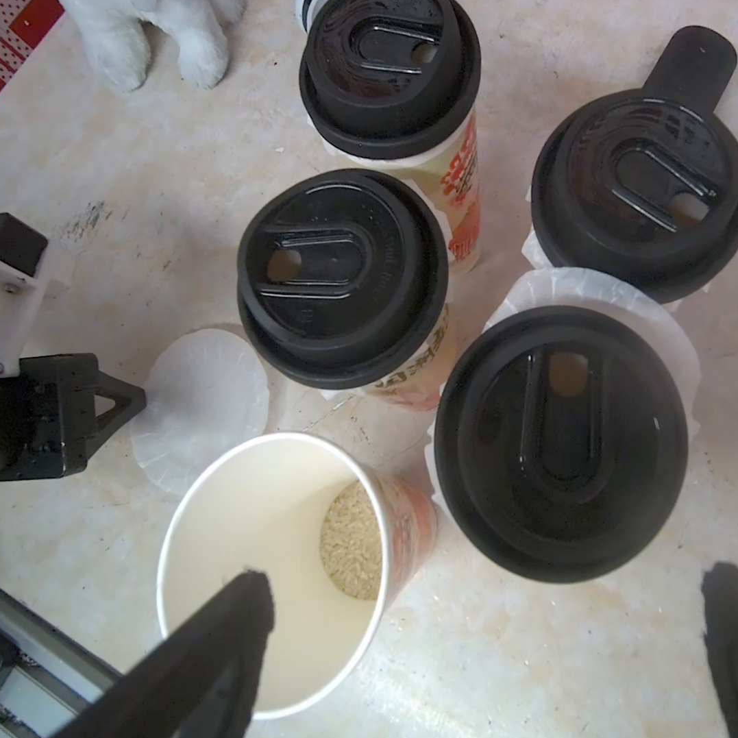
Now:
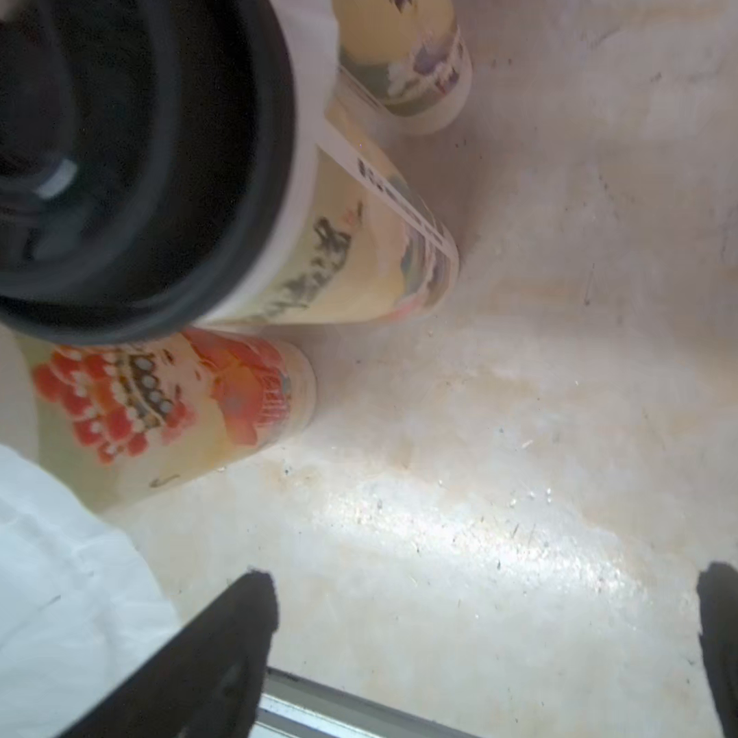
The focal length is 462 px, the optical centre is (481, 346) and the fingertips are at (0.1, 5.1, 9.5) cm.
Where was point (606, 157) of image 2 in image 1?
[712, 439]
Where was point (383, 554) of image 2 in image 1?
[456, 716]
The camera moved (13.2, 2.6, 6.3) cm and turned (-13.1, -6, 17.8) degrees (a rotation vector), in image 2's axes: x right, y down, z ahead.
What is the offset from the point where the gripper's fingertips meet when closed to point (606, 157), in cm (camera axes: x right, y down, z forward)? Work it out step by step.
In image 1: (712, 439)
Lens distortion: small
With the camera's turn undone = (712, 439) rotated by (13.1, 6, -17.8) degrees = (777, 249)
Shift in x = 777 - 606 = 171 px
Pixels from centre = 777 - 481 = 296 px
Depth = (focal length · move right - pixels from centre · move ahead) / shift = (462 · 13.2 - 296 · 6.3) / 171 = (6098.4 - 1864.8) / 171 = 4233.6 / 171 = 24.8 cm
Right of the camera ≈ 6.7 cm
Down from the camera ≈ -9.5 cm
From the fingertips = (right, down, depth) - fingertips = (6.7, -9.5, 24.8) - (0.1, 5.1, 9.5) = (6.6, -14.6, 15.3) cm
Would the fingertips close on that exact spot? no
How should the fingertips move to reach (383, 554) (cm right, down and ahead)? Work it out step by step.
In image 1: (456, 716)
Lens distortion: small
With the camera's turn undone = (456, 716) rotated by (13.1, 6, -17.8) degrees = (589, 556)
Shift in x = 589 - 383 = 206 px
Pixels from centre = 589 - 481 = 108 px
Depth = (focal length · move right - pixels from centre · move ahead) / shift = (462 · 13.2 - 108 · 6.3) / 206 = (6098.4 - 680.4) / 206 = 5418 / 206 = 26.3 cm
Right of the camera ≈ -5.6 cm
Down from the camera ≈ 11.1 cm
From the fingertips = (right, down, depth) - fingertips = (-5.6, 11.1, 26.3) - (0.1, 5.1, 9.5) = (-5.7, 6.0, 16.8) cm
Would the fingertips close on that exact spot? no
